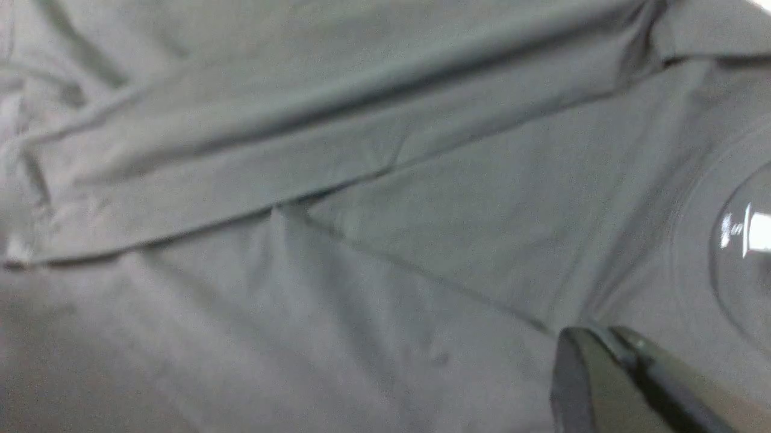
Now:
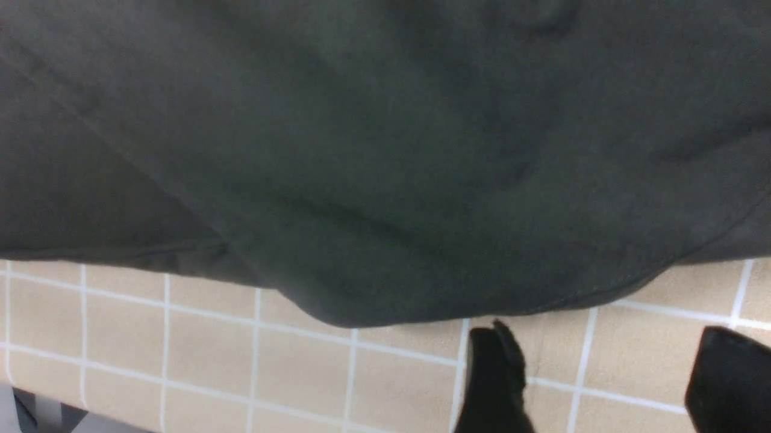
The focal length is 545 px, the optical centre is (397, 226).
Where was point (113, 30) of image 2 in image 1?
[183, 333]
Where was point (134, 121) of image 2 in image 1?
[184, 390]
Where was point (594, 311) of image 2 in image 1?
out of view
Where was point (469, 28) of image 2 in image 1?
[396, 356]
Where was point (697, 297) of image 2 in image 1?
out of view
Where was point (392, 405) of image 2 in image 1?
out of view
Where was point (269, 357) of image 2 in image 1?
out of view
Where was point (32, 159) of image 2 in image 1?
[105, 408]
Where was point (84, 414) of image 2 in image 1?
out of view
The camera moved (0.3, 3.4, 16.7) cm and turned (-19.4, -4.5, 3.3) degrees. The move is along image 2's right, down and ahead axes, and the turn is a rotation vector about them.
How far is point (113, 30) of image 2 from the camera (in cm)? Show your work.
Same point in image 1: (183, 333)
Lens distortion: small
Corrected for the turn = (183, 333) rotated by (19.4, 4.5, -3.3) degrees = (234, 157)
Shift in y = 157 - 30 = 127 px
Pixels from centre = 157 - 226 = -69 px
Depth = (focal length * move down - pixels from centre * move ahead) / shift = (545 * 3.4 - (-69) * 16.7) / 127 = (1853 - (-1152.3)) / 127 = 3005.3 / 127 = 23.7 cm
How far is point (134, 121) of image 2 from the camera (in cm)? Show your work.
Same point in image 1: (184, 390)
Lens distortion: small
Corrected for the turn = (184, 390) rotated by (19.4, 4.5, -3.3) degrees = (244, 209)
Shift in x = 244 - 134 = 110 px
Pixels from centre = 244 - 397 = -153 px
Depth = (focal length * move right - pixels from centre * move ahead) / shift = (545 * 0.3 - (-153) * 16.7) / 110 = (163.5 - (-2555.1)) / 110 = 2718.6 / 110 = 24.7 cm
